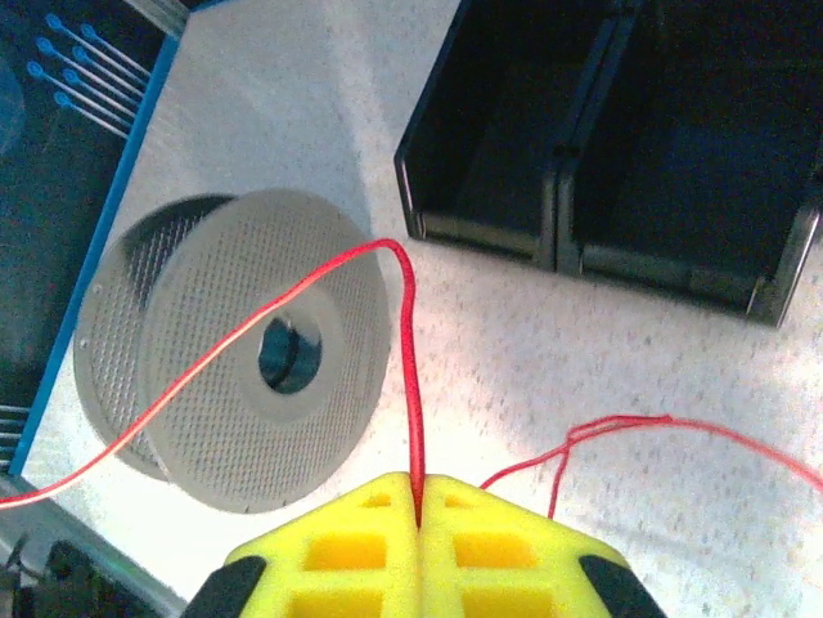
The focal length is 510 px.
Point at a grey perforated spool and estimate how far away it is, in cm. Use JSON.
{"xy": [109, 322], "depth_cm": 27.6}
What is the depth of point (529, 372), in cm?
33.9
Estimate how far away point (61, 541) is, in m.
0.55
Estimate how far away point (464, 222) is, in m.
0.35
